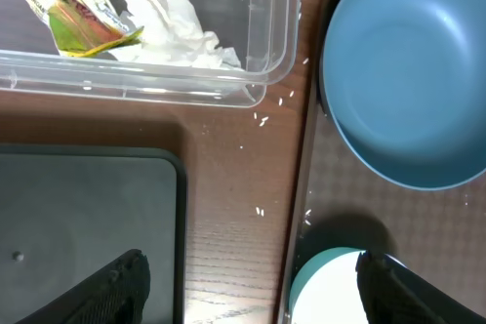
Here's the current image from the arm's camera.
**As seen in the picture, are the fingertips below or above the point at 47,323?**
above

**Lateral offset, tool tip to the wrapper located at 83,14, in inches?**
4.5 inches to the left

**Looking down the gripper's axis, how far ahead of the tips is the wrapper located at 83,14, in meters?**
approx. 0.164 meters

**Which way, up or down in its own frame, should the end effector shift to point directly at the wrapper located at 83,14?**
up

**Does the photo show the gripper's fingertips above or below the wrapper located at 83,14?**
below

